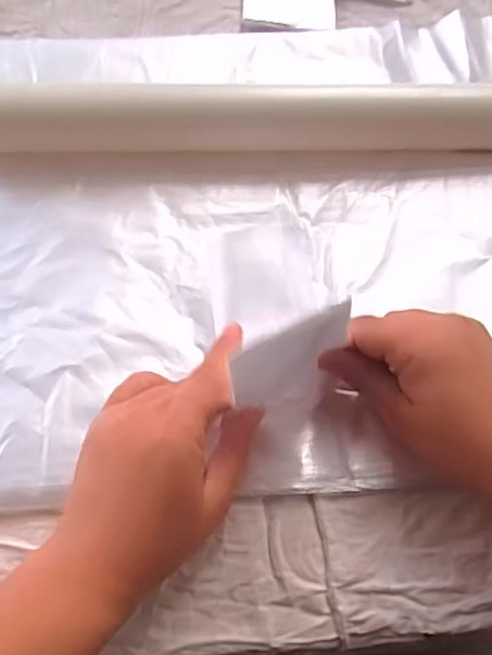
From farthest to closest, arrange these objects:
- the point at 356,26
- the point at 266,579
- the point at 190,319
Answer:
the point at 356,26 → the point at 190,319 → the point at 266,579

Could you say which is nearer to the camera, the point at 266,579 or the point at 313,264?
the point at 266,579

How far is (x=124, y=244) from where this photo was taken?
1.253ft

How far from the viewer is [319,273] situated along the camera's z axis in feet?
1.248

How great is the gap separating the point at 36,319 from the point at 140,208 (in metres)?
0.089

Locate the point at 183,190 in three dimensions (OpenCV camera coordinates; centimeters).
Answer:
(-3.8, -8.4, 39.8)

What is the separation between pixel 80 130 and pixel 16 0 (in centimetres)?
13.9

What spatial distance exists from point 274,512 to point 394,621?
0.082 meters

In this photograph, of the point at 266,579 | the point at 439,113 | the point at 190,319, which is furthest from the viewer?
the point at 439,113

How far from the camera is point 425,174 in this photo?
1.331 feet

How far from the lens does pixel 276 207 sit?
0.395m

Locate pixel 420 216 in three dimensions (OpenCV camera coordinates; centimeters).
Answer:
(10.7, -6.8, 39.3)

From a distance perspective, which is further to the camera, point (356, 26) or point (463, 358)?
point (356, 26)

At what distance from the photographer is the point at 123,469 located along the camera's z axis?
0.284 metres

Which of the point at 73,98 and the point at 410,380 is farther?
the point at 73,98

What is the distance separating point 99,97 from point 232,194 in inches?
3.80

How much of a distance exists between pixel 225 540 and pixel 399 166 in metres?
0.252

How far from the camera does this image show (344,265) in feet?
1.256

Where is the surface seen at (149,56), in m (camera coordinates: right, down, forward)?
(-0.063, -0.177, 0.431)

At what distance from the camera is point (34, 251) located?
38.3 centimetres

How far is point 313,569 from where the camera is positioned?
32.7 centimetres

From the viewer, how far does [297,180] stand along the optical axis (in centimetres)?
40.5
